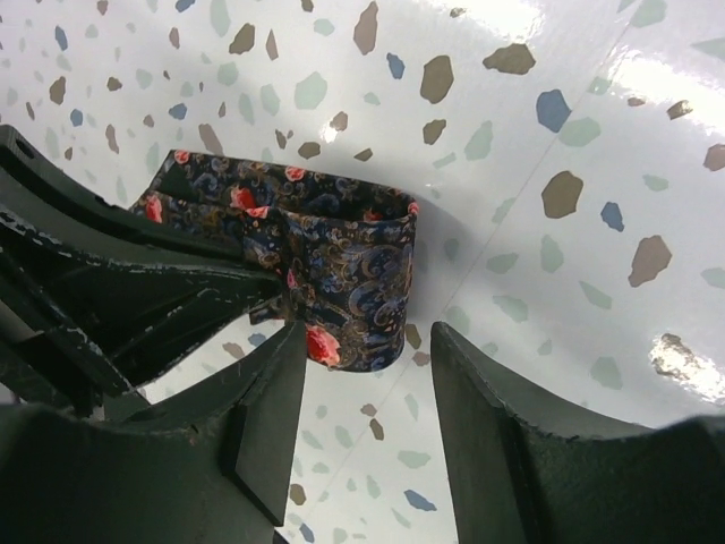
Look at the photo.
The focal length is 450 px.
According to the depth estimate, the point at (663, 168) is 16cm from the camera.
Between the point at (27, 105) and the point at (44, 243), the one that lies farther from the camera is the point at (27, 105).
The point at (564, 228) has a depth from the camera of 18cm.
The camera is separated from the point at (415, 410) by 24cm.
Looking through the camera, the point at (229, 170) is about 25cm away.
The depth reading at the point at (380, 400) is 25cm.
